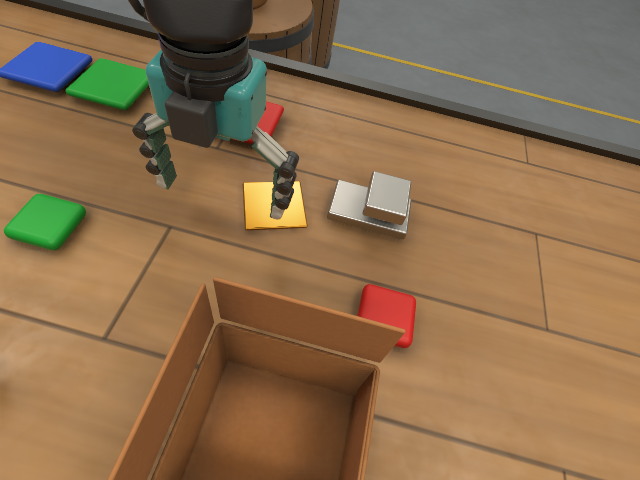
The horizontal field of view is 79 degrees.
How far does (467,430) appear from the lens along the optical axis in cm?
36.5

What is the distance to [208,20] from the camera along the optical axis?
255 millimetres

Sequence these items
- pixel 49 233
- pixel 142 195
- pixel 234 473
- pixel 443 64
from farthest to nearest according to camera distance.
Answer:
1. pixel 443 64
2. pixel 142 195
3. pixel 49 233
4. pixel 234 473

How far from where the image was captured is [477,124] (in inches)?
25.16

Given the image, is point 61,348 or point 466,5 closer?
point 61,348

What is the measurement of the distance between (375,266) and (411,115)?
302 millimetres

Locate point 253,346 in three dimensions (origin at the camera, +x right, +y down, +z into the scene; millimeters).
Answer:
(-55, 87, 320)

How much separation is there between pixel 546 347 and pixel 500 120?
37.8cm

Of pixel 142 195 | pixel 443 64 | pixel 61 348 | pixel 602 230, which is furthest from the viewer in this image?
pixel 443 64

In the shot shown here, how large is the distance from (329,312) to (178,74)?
7.91 inches

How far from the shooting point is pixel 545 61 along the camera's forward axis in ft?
8.40

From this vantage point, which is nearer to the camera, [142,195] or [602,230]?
[142,195]

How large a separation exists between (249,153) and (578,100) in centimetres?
254.7

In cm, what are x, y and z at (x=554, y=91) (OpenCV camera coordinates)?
(142.1, -90.0, 236.0)

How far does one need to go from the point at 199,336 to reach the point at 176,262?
0.589ft

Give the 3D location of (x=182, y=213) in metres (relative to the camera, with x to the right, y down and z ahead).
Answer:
(-0.163, -0.031, 0.462)

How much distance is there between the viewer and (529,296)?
459 mm

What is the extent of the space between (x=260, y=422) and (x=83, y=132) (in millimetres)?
435

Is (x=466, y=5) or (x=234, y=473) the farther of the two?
(x=466, y=5)

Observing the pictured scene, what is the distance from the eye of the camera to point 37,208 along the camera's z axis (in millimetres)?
419

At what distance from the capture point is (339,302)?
0.42 m

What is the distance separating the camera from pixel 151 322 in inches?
15.10

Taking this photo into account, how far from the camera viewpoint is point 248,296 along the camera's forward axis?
25.7 centimetres
